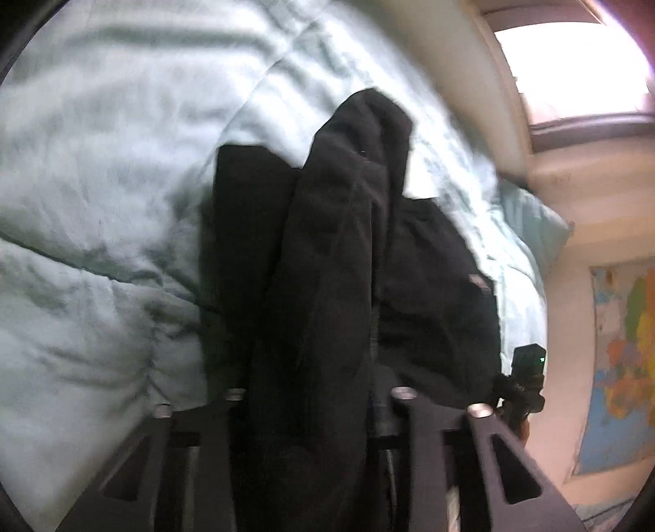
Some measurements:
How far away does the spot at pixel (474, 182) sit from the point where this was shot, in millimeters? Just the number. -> 526
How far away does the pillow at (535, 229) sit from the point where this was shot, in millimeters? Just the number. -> 650
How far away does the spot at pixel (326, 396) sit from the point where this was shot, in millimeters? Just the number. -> 83
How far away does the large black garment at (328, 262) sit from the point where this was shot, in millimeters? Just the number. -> 101
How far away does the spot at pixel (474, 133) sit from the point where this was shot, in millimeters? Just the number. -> 524
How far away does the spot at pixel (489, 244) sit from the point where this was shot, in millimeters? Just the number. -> 590
